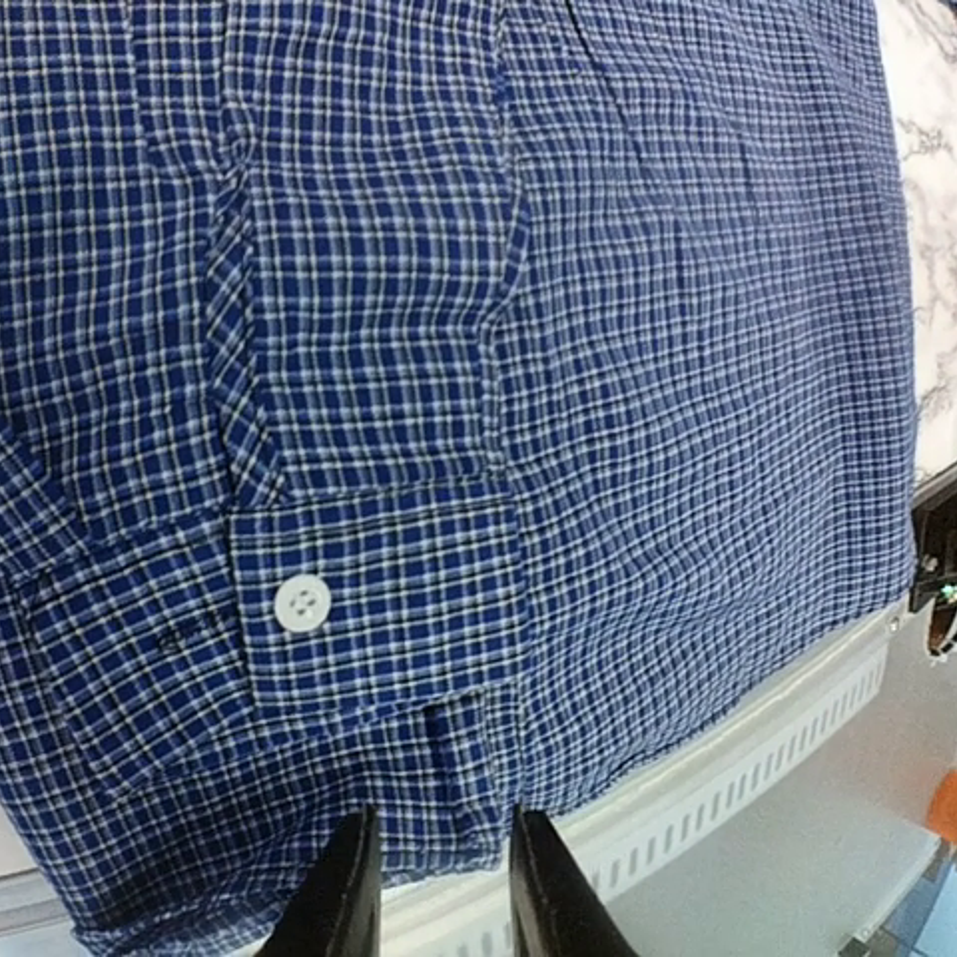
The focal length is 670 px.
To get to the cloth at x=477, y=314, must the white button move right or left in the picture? right
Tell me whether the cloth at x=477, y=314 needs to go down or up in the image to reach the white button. down
